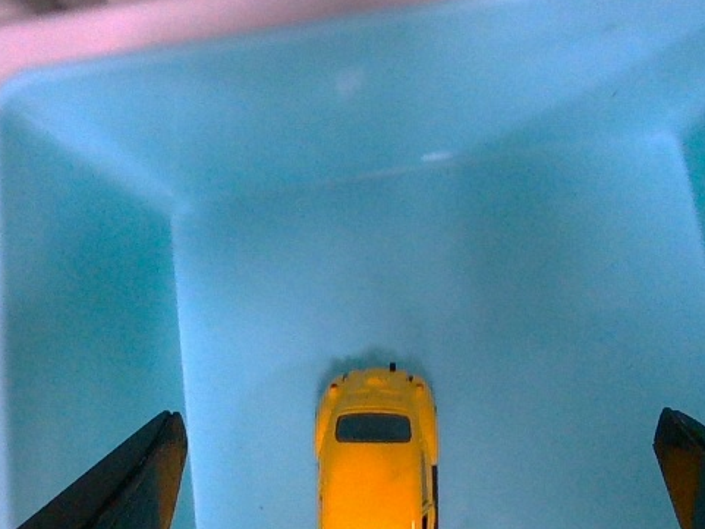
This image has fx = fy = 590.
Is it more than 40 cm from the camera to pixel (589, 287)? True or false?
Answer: False
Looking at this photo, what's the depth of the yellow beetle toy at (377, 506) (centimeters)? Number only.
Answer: 19
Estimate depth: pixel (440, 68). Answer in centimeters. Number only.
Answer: 18
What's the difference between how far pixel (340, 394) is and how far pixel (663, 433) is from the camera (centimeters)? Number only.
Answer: 12
